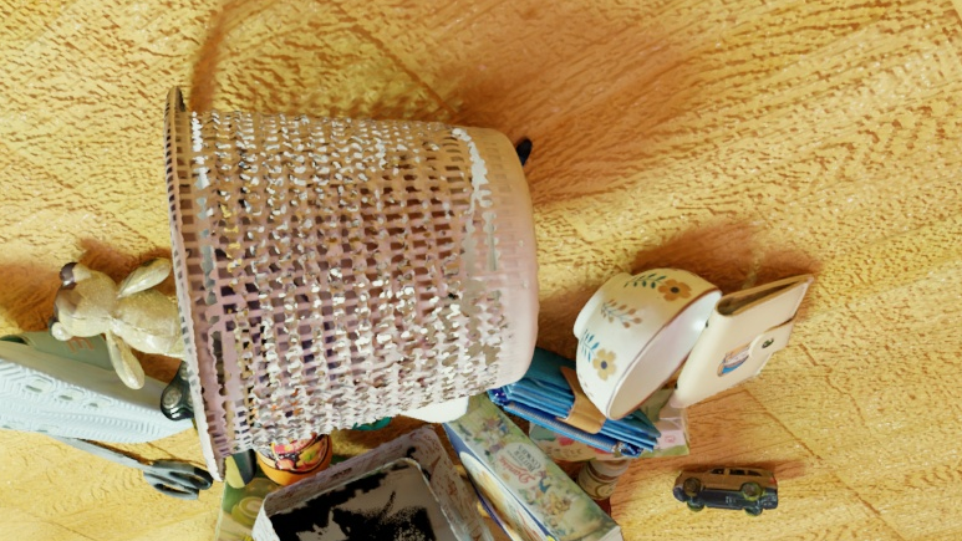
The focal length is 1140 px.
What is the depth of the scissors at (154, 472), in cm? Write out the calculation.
Opposite edges: (51, 437), (207, 471)
Real size parallel to the image plane ≈ 15.4 cm
Size in pixels = sqrt((207 - 51)^2 + (471 - 437)^2) = 160 px
Depth = focal length * real size / size in pixels = 1140 * 15.4 / 160 = 109.7 cm
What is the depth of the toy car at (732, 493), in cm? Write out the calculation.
Opposite edges: (673, 485), (778, 493)
Real size parallel to the image plane ≈ 9.3 cm
Size in pixels = sqrt((778 - 673)^2 + (493 - 485)^2) = 105 px
Depth = focal length * real size / size in pixels = 1140 * 9.3 / 105 = 101.0 cm
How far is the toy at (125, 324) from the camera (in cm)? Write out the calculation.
Opposite edges: (49, 325), (181, 327)
Real size parallel to the image plane ≈ 9.9 cm
Size in pixels = sqrt((181 - 49)^2 + (327 - 325)^2) = 132 px
Depth = focal length * real size / size in pixels = 1140 * 9.9 / 132 = 85.5 cm
